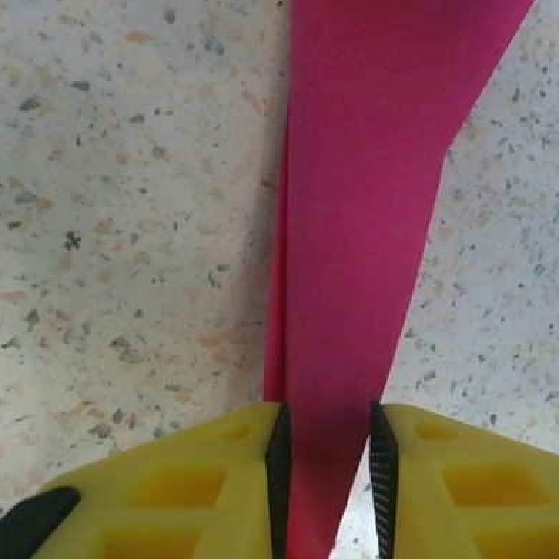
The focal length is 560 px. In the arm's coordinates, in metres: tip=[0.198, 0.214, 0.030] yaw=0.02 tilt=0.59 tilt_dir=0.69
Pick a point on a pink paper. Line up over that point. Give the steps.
Pink paper: at (404, 26)
Where the gripper would land: (286, 392)
Offset right in the image: about 0.027 m
Offset up in the image: about 0.072 m
Image right, in the arm's axes = (cos(yaw), sin(yaw)) = (cos(0.02), sin(0.02)) = (1.000, 0.020)
Image up, in the arm's axes = (-sin(yaw), cos(yaw)) = (-0.020, 1.000)
Move = offset right * image right + offset up * image up = 0.027 * (1.000, 0.020) + 0.072 * (-0.020, 1.000) = (0.026, 0.073) m
Goal = tip + move = (0.198, 0.214) + (0.026, 0.073) = (0.224, 0.287) m
Distance to move = sqrt(0.026^2 + 0.073^2) = 0.077 m
Lined up before the move (within 0.02 m)? 0.077 >= 0.02, so no
